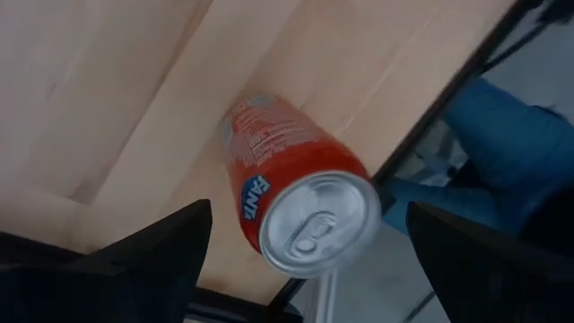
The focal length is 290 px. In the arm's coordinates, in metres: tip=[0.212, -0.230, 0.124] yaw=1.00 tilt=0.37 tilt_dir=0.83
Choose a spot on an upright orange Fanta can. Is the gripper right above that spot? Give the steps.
Upright orange Fanta can: pixel (296, 202)
Going straight down, the gripper lands at: (302, 199)
Error right in the image ≈ -0.003 m
Error up in the image ≈ -0.002 m
Image right, in the arm's axes = (cos(yaw), sin(yaw)) = (cos(1.00), sin(1.00)) = (0.540, 0.841)
Image up, in the arm's axes = (-sin(yaw), cos(yaw)) = (-0.841, 0.540)
Move = error right · image right + error up · image up = -0.003 · (0.540, 0.841) + (-0.002) · (-0.841, 0.540) = (0.000, -0.004) m
Goal = tip + move = (0.212, -0.230) + (0.000, -0.004) = (0.212, -0.234) m
Distance to move = √(0.000² + (-0.004)²) = 0.004 m
Lined up (within 0.02 m)? 0.004 < 0.02, so yes
